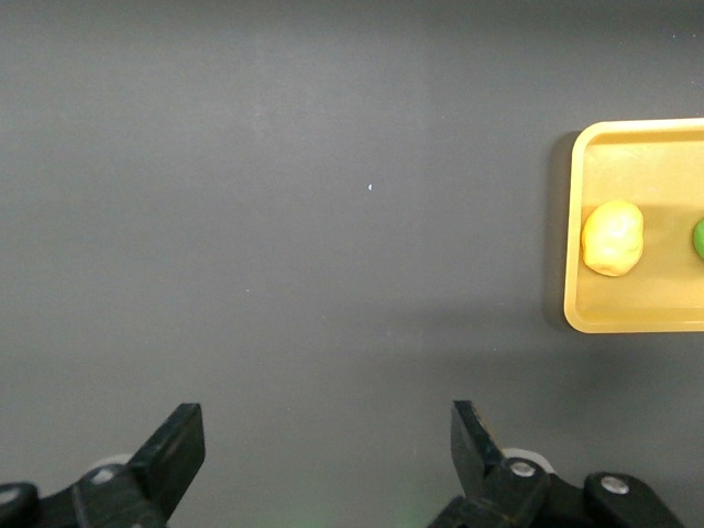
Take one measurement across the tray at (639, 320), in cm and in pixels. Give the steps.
Physical span ≈ 26.1 cm
Edge pixels: (633, 122), (633, 331)
Span in the image = 331 - 122 = 209 px
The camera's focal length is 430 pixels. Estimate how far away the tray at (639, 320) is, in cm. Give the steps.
Distance = focal length × physical span / span in the image = 430 × 26.1 / 209 = 53.7 cm
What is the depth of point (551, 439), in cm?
60.6
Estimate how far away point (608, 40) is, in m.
0.513
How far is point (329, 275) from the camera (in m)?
0.579
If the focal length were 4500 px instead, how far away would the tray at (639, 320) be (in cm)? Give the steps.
Distance = focal length × physical span / span in the image = 4500 × 26.1 / 209 = 562.0 cm
